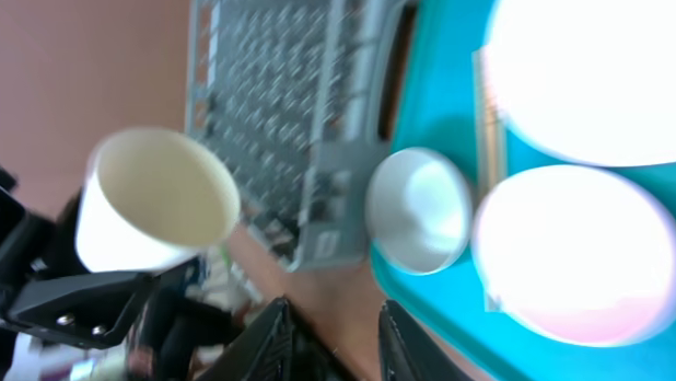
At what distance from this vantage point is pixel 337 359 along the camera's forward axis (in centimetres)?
52.4

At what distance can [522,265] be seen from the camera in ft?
0.947

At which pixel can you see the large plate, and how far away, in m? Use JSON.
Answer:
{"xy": [598, 69], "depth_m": 0.254}

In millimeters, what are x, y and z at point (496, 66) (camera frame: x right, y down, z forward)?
(132, -104, 296)

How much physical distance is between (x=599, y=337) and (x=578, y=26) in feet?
0.714

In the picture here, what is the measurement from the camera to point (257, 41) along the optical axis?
24.30 inches

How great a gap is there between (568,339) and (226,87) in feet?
2.262

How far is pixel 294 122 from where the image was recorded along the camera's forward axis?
1.765ft

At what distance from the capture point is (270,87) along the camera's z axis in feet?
1.947

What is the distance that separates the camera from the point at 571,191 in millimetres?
249

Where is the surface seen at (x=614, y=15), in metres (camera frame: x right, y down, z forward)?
(0.191, -0.120, 0.245)

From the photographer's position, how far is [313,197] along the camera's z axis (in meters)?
0.393

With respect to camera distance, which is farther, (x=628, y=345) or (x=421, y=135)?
(x=421, y=135)

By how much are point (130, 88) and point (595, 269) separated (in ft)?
2.809

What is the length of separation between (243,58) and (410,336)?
67.8cm

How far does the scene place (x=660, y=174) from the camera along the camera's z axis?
0.235 meters

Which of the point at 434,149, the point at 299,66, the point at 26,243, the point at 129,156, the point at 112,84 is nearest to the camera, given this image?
the point at 129,156

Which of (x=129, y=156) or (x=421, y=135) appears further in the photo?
(x=421, y=135)
